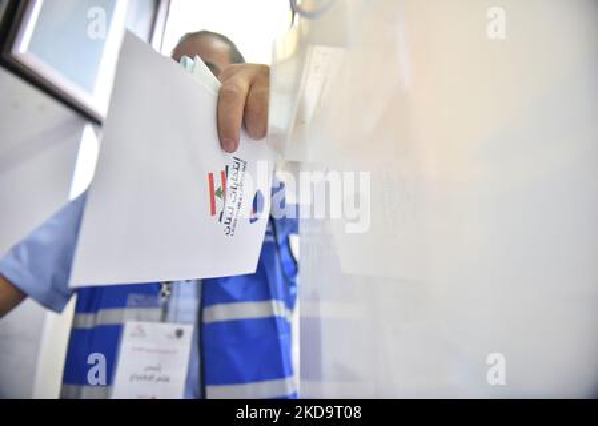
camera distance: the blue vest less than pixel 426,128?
No

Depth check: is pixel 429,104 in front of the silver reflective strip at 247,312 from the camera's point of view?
Yes

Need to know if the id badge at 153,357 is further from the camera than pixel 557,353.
Yes

